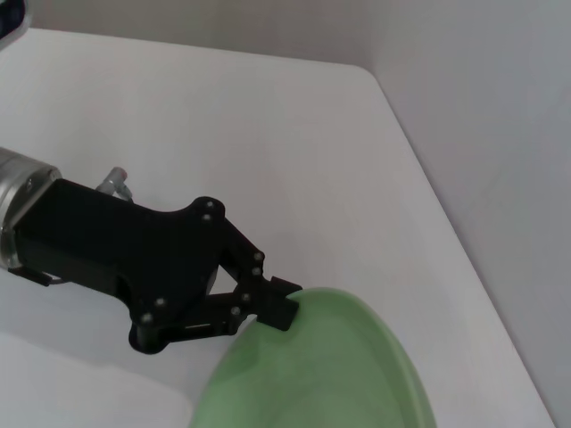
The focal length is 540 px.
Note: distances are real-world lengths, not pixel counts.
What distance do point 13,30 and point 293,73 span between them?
0.436 metres

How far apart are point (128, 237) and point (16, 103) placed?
0.318 m

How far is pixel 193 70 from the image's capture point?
613 mm

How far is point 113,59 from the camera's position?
58.8 centimetres

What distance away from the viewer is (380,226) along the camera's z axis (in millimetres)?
536

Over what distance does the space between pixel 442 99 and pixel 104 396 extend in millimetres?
426

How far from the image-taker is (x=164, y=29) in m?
0.838

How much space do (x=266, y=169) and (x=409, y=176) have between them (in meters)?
0.166

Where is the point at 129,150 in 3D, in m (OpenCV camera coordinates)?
(-0.152, -0.061, 0.509)

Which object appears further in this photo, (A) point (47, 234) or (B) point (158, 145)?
(B) point (158, 145)

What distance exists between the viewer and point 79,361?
1.221 feet

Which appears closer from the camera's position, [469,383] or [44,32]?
[469,383]

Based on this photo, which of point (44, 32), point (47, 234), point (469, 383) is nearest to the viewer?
point (47, 234)

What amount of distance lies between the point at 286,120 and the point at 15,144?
10.66 inches

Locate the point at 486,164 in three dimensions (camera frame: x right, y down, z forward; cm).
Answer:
(18.4, -4.8, 51.3)

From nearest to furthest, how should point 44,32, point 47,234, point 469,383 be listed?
point 47,234 → point 469,383 → point 44,32

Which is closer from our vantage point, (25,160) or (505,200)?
(25,160)

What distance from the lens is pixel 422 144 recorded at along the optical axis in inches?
23.98

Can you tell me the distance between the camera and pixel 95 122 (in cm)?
52.1

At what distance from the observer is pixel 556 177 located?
17.36 inches

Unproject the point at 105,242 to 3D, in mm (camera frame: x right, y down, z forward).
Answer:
(-91, 14, 265)

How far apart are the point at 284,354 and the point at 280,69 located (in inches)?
17.65

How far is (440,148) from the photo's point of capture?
0.579 metres
